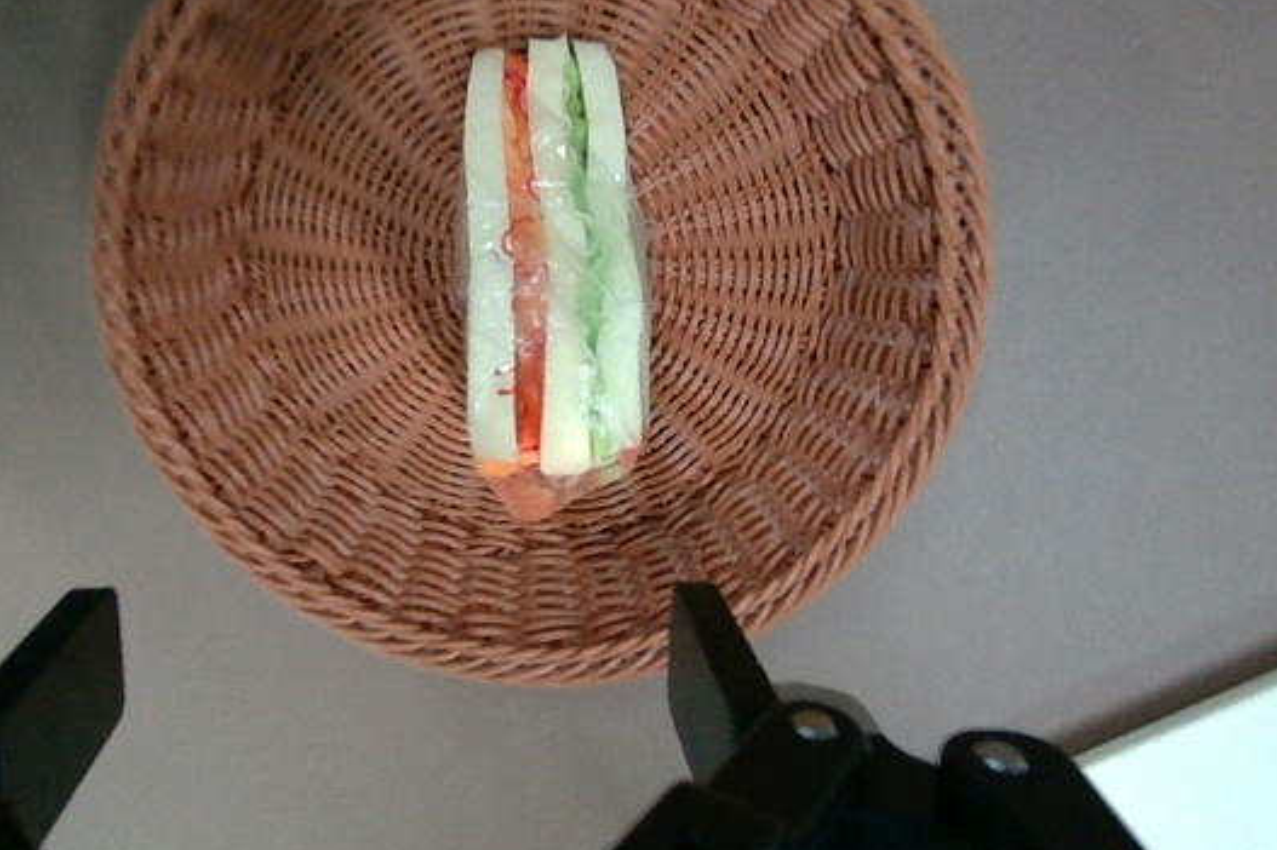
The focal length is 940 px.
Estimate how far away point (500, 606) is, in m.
0.349
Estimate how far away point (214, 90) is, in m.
0.319
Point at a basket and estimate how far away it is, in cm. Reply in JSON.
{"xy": [282, 136], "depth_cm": 34.3}
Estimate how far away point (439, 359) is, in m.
0.356
